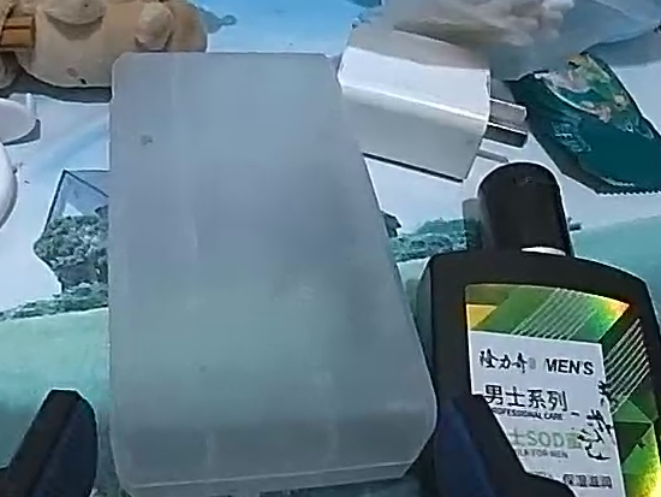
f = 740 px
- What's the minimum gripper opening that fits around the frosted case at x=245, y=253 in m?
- Around 0.058 meters, I'd say.
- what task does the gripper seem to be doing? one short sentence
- The gripper seems to be reaching for the frosted plastic case on the cluttered table.
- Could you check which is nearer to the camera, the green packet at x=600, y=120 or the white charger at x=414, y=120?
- The white charger is the nearer one.
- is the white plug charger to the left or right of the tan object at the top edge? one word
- Right
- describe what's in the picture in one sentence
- A frosted translucent case lies on a table with a scenic printed surface, surrounded by a black men's toiletry bottle, a white plug charger, a dark green packet and a tan object at the top left, with dark gripper tips at the bottom.
